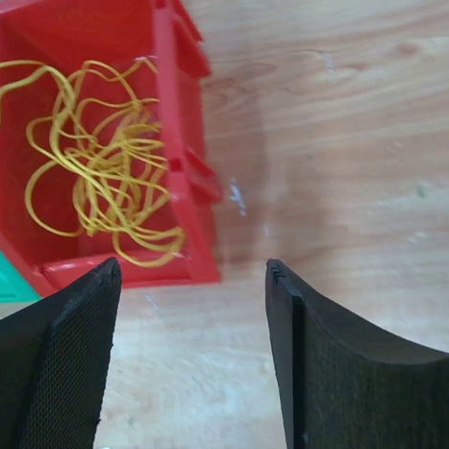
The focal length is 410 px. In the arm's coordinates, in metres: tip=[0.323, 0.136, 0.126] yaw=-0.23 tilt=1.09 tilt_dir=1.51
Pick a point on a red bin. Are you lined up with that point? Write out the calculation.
Red bin: pixel (60, 26)
Where the gripper would land if it went straight down: (258, 281)
Gap right in the image ≈ -0.111 m
Gap up in the image ≈ 0.157 m
Image right, in the arm's axes = (cos(yaw), sin(yaw)) = (cos(-0.23), sin(-0.23)) = (0.974, -0.228)
Image up, in the arm's axes = (-sin(yaw), cos(yaw)) = (0.228, 0.974)
Move = gap right × image right + gap up × image up = -0.111 × (0.974, -0.228) + 0.157 × (0.228, 0.974) = (-0.072, 0.178) m
Goal = tip + move = (0.323, 0.136) + (-0.072, 0.178) = (0.251, 0.314) m
Distance to move = √((-0.072)² + 0.178²) = 0.192 m
Lined up (within 0.02 m)? 0.192 ≥ 0.02, so no
